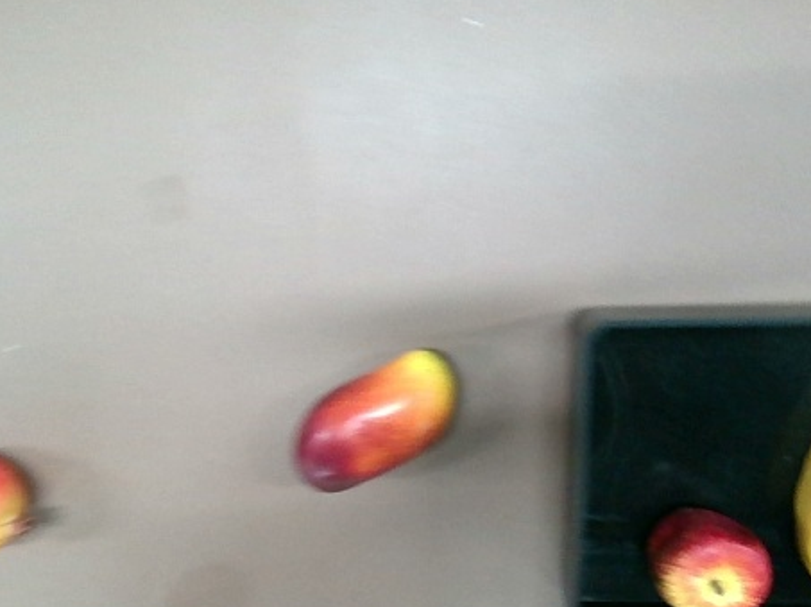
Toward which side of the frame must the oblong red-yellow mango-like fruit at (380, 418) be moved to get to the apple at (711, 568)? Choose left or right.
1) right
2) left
1
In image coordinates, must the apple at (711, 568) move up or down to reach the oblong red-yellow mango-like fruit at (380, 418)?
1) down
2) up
2
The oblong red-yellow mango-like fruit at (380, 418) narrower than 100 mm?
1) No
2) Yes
2
